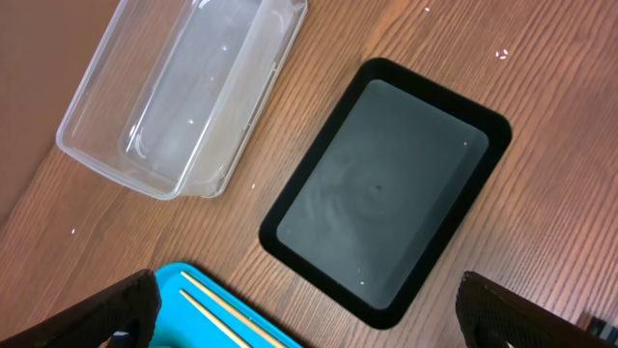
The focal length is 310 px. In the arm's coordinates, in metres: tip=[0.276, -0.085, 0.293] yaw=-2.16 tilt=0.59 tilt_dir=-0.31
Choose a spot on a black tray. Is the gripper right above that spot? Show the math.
Black tray: pixel (368, 225)
Spot straight below the gripper: (350, 233)
Gap right in the image ~ 0.023 m
Gap up in the image ~ 0.011 m
Image right, in the arm's axes = (cos(yaw), sin(yaw)) = (cos(-2.16), sin(-2.16)) = (-0.556, -0.831)
Image up, in the arm's axes = (-sin(yaw), cos(yaw)) = (0.831, -0.556)
Move = gap right * image right + gap up * image up = 0.023 * (-0.556, -0.831) + 0.011 * (0.831, -0.556) = (-0.004, -0.025) m
Goal = tip + move = (0.276, -0.085) + (-0.004, -0.025) = (0.272, -0.110) m
Distance to move = sqrt((-0.004)**2 + (-0.025)**2) = 0.025 m
Lined up (within 0.02 m)? 0.025 >= 0.02, so no
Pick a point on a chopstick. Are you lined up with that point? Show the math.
Chopstick: pixel (233, 310)
Spot straight below the gripper: (350, 233)
Gap right in the image ~ -0.148 m
Gap up in the image ~ -0.099 m
Image right, in the arm's axes = (cos(yaw), sin(yaw)) = (cos(-2.16), sin(-2.16)) = (-0.556, -0.831)
Image up, in the arm's axes = (-sin(yaw), cos(yaw)) = (0.831, -0.556)
Move = gap right * image right + gap up * image up = -0.148 * (-0.556, -0.831) + (-0.099) * (0.831, -0.556) = (0.000, 0.178) m
Goal = tip + move = (0.276, -0.085) + (0.000, 0.178) = (0.276, 0.093) m
Distance to move = sqrt(0.000**2 + 0.178**2) = 0.178 m
Lined up (within 0.02 m)? 0.178 >= 0.02, so no
